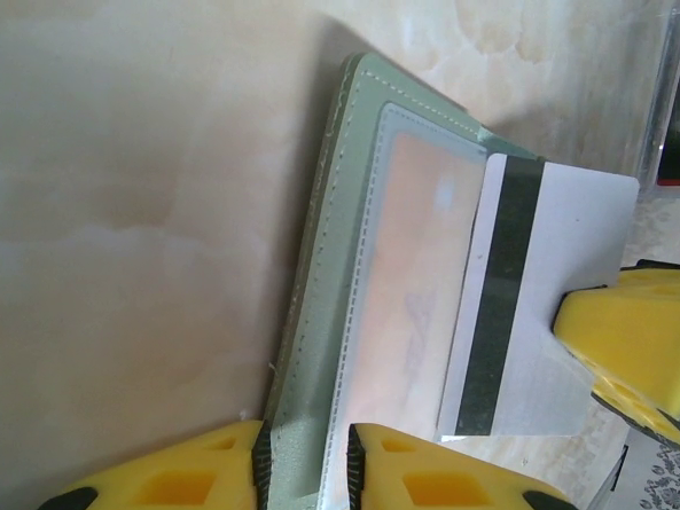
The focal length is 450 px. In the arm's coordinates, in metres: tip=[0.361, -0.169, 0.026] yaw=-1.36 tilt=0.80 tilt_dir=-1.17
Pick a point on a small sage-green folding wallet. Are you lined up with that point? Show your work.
Small sage-green folding wallet: at (374, 85)
Spot straight below the gripper: (294, 432)
Error right in the image: about 0.019 m
Error up in the image: about 0.071 m
Image right, in the arm's axes = (cos(yaw), sin(yaw)) = (cos(-1.36), sin(-1.36)) = (0.209, -0.978)
Image up, in the arm's axes = (-sin(yaw), cos(yaw)) = (0.978, 0.209)
Move = error right * image right + error up * image up = 0.019 * (0.209, -0.978) + 0.071 * (0.978, 0.209) = (0.073, -0.004) m
New position = tip + move = (0.361, -0.169) + (0.073, -0.004) = (0.434, -0.173) m
Distance to move = sqrt(0.073^2 + (-0.004)^2) = 0.073 m
Lined up (within 0.02 m)? 0.073 >= 0.02, so no
